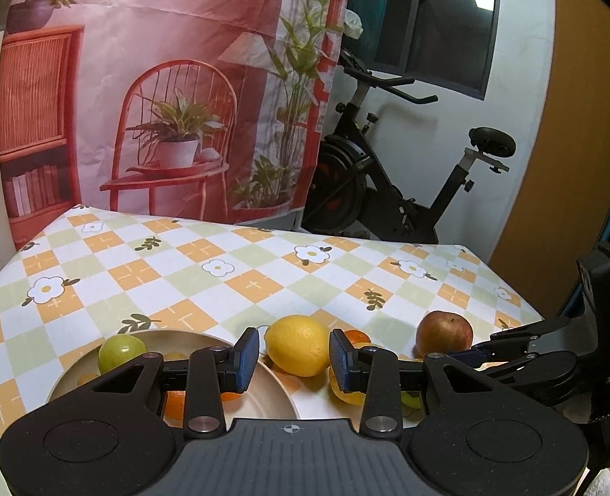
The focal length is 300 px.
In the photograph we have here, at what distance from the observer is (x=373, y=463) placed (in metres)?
0.04

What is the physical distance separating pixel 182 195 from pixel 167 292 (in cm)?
66.4

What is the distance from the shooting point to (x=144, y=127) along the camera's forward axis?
2.303 feet

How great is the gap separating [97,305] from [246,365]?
270 millimetres

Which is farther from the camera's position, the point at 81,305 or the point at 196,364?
the point at 81,305

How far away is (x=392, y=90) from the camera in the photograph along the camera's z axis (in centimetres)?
134.4

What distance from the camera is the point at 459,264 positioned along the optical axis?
0.58 meters

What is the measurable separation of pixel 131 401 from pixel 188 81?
0.91 metres

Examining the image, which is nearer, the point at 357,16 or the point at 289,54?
the point at 289,54

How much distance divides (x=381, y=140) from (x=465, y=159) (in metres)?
0.58

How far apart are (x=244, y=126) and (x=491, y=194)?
3.837 feet

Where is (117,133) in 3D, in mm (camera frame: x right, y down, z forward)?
(-487, -309, 643)

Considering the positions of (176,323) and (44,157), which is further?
(44,157)

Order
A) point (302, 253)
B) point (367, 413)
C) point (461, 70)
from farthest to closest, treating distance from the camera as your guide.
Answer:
point (461, 70), point (302, 253), point (367, 413)

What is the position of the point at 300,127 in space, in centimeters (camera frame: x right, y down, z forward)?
(-1.7, -51.1, 121.4)

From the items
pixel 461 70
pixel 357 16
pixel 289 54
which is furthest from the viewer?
pixel 357 16

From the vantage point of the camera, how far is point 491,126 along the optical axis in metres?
1.17

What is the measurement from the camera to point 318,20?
98.1 cm

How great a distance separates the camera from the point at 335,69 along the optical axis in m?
1.19

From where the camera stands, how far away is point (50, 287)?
27.6cm

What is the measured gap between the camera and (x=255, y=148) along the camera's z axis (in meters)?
1.08

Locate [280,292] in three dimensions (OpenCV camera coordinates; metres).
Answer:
(-0.031, 0.056, 0.380)

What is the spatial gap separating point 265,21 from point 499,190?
125.3 cm
